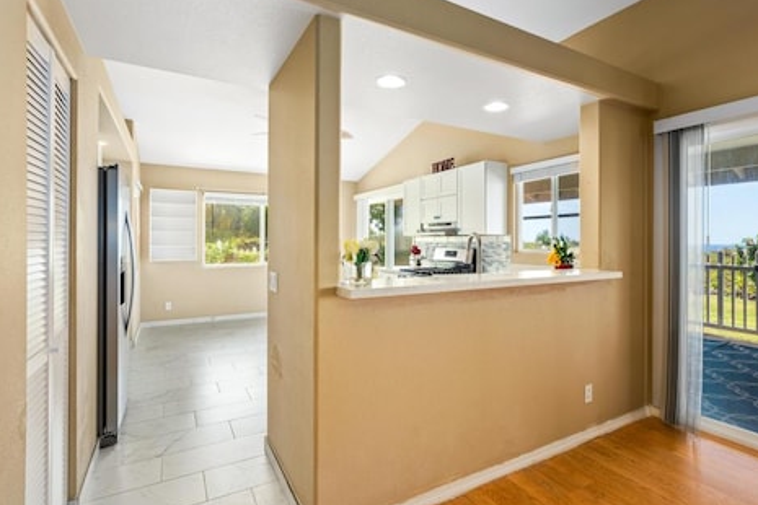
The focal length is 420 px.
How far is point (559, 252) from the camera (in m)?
3.033
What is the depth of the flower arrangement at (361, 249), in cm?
213.3
